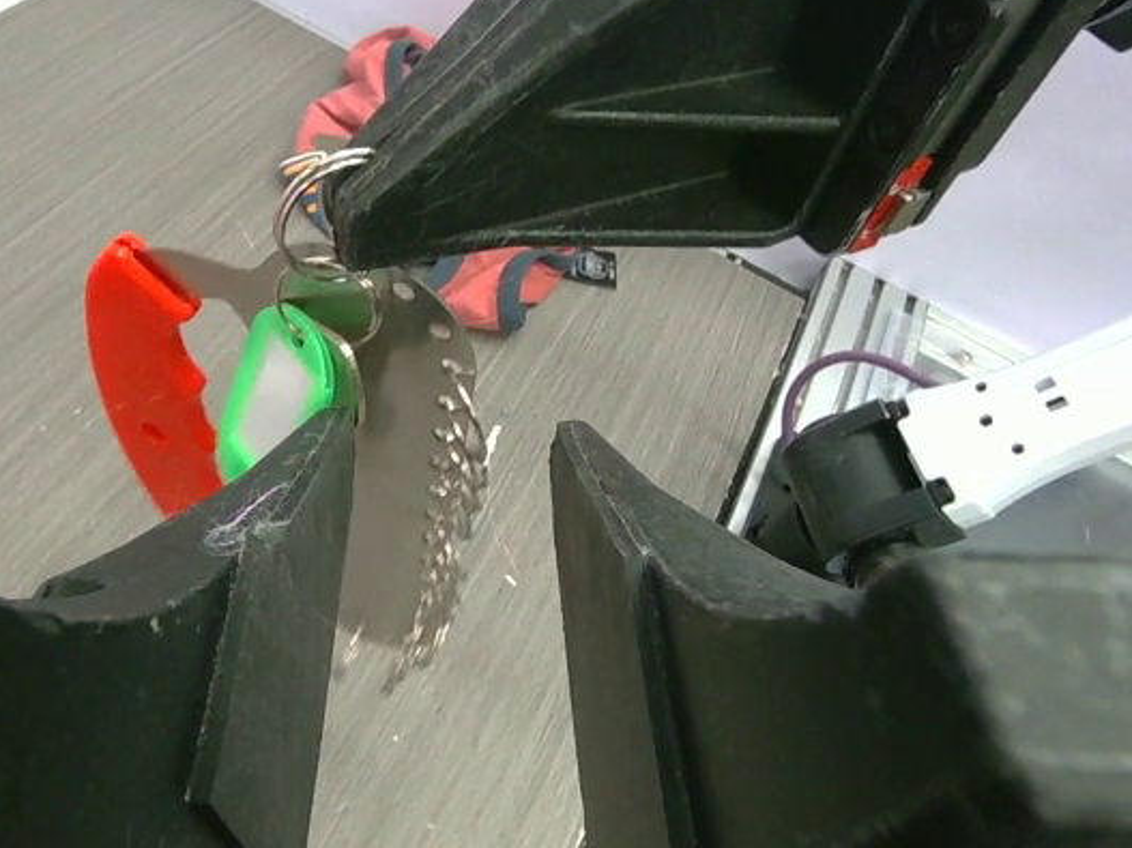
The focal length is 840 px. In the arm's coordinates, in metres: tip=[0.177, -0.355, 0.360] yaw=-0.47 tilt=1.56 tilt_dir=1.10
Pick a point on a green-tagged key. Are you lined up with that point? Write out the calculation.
Green-tagged key: pixel (297, 370)
Going straight down, the gripper lands at: (449, 432)
Offset right in the image ≈ -0.027 m
Offset up in the image ≈ 0.007 m
Image right, in the arm's axes = (cos(yaw), sin(yaw)) = (cos(-0.47), sin(-0.47)) = (0.892, -0.453)
Image up, in the arm's axes = (-sin(yaw), cos(yaw)) = (0.453, 0.892)
Move = offset right * image right + offset up * image up = -0.027 * (0.892, -0.453) + 0.007 * (0.453, 0.892) = (-0.021, 0.018) m
Target = tip + move = (0.177, -0.355) + (-0.021, 0.018) = (0.156, -0.337) m
Length of the move = sqrt((-0.021)^2 + 0.018^2) = 0.028 m
Lined up (within 0.02 m)? 0.028 >= 0.02, so no
